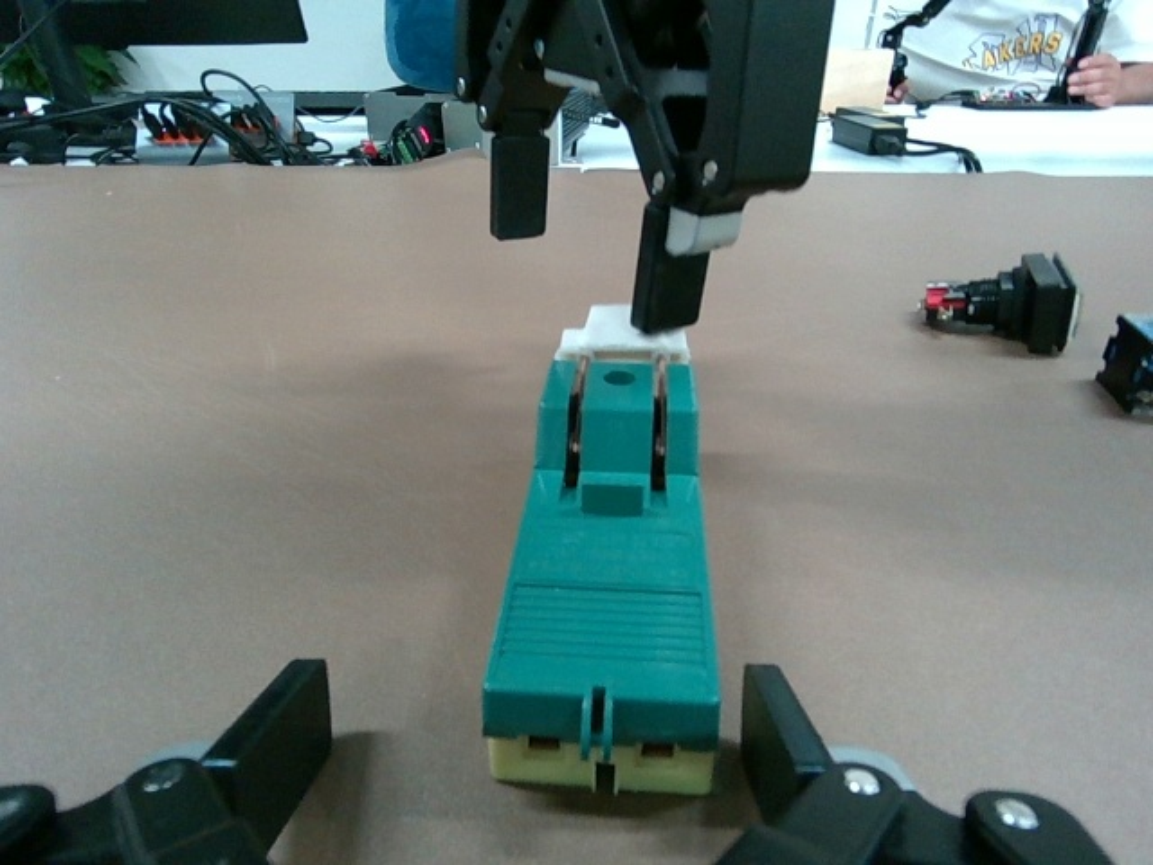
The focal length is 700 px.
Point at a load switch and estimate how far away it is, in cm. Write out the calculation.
Position in the image: (604, 577)
Opposite edges: (514, 549), (707, 549)
Span in pixels = 707 - 514 = 193 px
Real span: about 4.2 cm
Distance from the camera = focal length * real span / span in pixels = 700 * 4.2 / 193 = 15.2 cm
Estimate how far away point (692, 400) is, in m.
0.177
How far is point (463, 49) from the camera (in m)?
0.239
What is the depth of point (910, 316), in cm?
35.5
